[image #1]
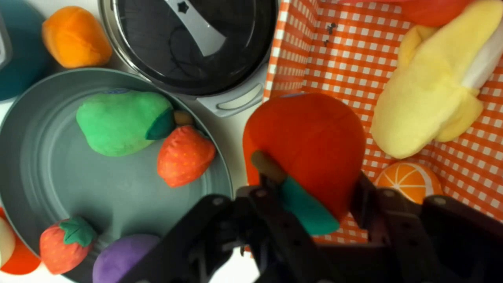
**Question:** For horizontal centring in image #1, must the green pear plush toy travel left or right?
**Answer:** right

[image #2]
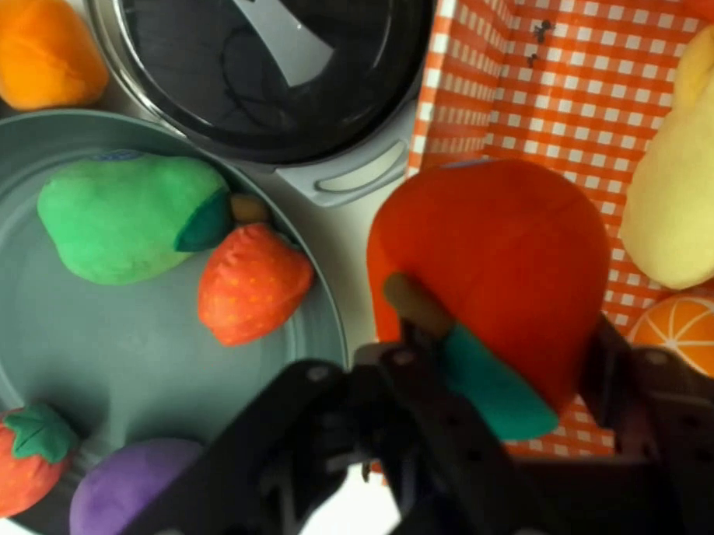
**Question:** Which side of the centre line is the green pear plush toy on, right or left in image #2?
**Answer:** left

